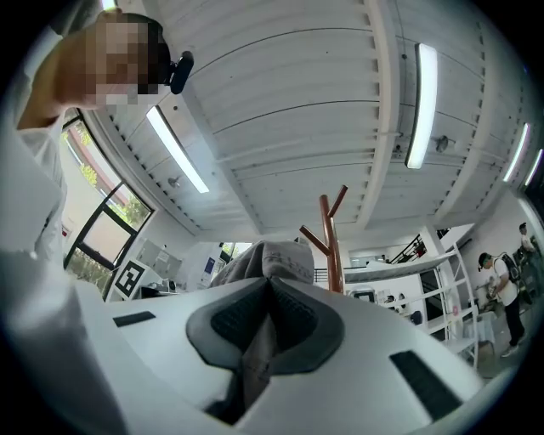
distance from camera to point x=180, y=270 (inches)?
around 100.4 in
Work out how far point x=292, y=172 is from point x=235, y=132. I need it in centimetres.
around 86.5 cm
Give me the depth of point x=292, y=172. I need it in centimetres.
around 164.2 cm
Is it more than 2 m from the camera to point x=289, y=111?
nope
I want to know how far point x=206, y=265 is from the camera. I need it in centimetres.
around 352.4 cm
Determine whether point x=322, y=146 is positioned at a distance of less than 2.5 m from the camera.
yep
